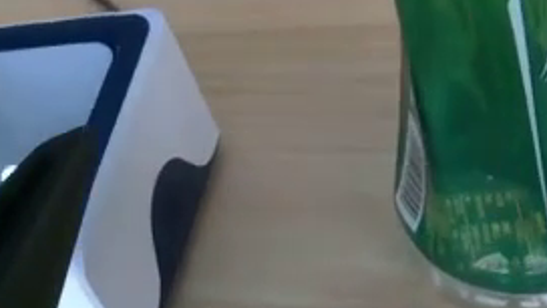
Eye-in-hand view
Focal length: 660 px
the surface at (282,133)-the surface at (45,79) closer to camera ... the surface at (45,79)
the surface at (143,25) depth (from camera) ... 22.2 cm
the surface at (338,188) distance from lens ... 24.0 cm
